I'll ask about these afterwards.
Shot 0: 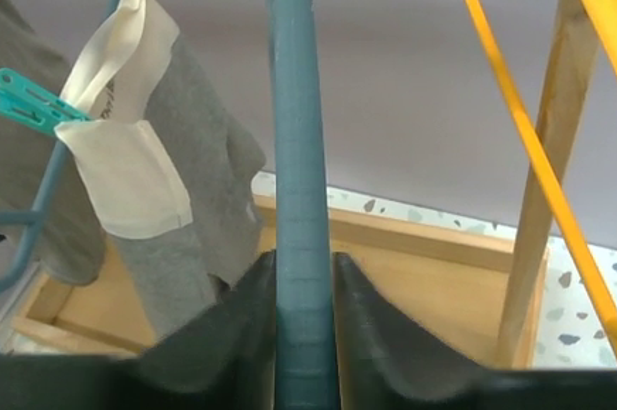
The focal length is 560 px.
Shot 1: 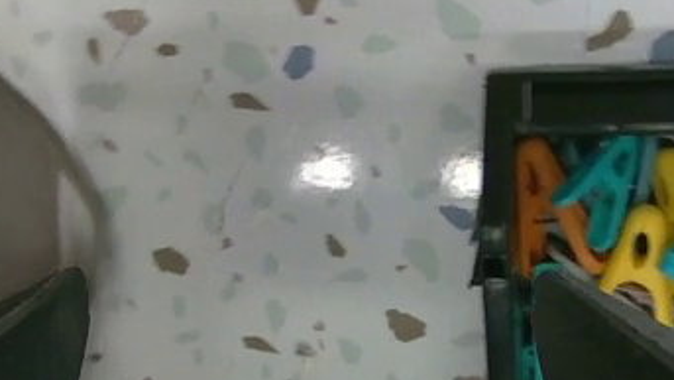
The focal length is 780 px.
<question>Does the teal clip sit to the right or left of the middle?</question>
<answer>Right</answer>
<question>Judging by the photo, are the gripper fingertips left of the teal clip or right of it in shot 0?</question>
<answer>Right</answer>
